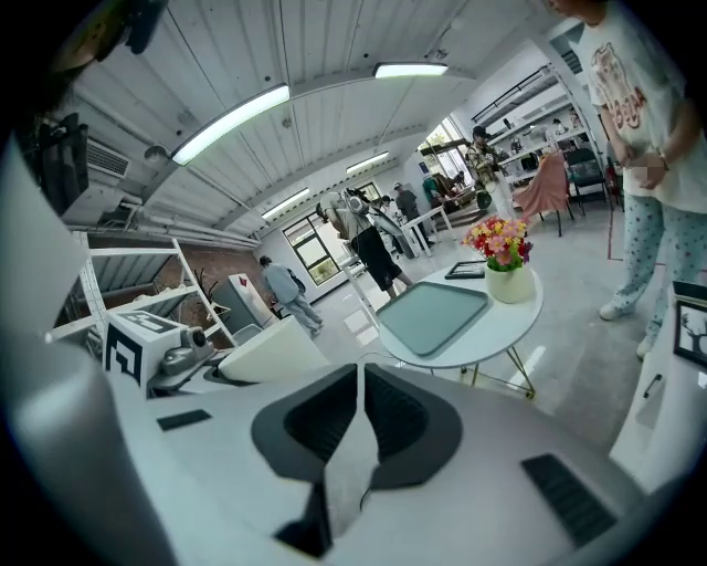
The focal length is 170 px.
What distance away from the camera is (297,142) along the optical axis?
2.115m

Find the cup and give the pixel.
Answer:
[271,347]

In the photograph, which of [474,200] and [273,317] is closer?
[273,317]

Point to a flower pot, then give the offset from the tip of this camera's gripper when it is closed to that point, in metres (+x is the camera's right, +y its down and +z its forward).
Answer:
[506,276], offset (0.326, -0.063, 0.182)

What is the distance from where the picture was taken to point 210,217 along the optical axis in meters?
2.397

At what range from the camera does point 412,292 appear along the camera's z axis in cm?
64.0

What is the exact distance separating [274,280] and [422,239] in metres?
2.615

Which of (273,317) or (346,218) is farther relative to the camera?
(273,317)

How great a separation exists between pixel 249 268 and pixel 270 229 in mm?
1238

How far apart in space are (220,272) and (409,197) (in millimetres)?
4076

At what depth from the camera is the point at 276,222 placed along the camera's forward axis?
4.220 m

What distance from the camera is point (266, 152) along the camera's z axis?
6.348 feet

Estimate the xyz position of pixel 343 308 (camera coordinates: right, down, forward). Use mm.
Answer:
(-273, 507, 3073)

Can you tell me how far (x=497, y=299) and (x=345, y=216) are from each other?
5.063ft

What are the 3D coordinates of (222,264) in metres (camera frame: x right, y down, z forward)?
(-2.662, -0.335, 2.763)

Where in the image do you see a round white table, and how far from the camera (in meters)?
[502, 325], 0.271 meters

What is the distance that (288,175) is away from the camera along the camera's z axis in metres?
2.869

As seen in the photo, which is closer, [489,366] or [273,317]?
[489,366]

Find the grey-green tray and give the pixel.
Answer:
(431, 316)

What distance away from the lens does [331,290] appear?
15.248 feet

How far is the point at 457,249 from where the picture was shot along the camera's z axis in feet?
8.499
